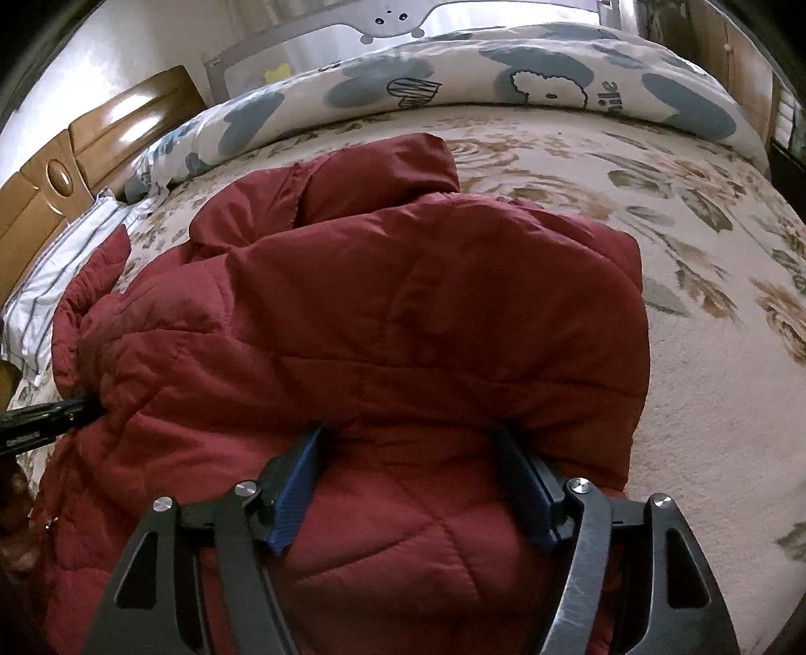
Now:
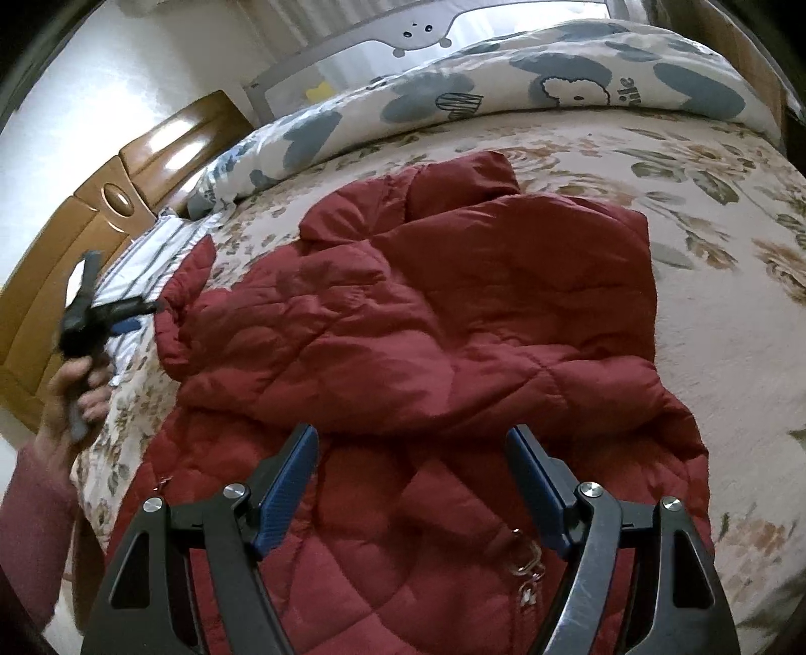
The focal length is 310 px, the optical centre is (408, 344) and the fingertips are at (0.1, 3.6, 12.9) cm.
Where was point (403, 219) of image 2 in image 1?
[292, 223]
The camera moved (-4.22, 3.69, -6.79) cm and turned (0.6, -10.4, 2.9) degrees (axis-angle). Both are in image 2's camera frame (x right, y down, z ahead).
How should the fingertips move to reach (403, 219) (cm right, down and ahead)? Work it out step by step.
Same point in image 1: (292, 223)
Lens distortion: too large to triangulate
Depth ≈ 27.2 cm
Right of the camera ≈ -0.5 cm
Down from the camera ≈ -11.6 cm
From the fingertips = (right, down, depth) - fingertips = (-0.5, -11.6, 27.2) - (0.1, 3.6, 12.9) = (-0.6, -15.2, 14.3) cm
Between the fingers? no
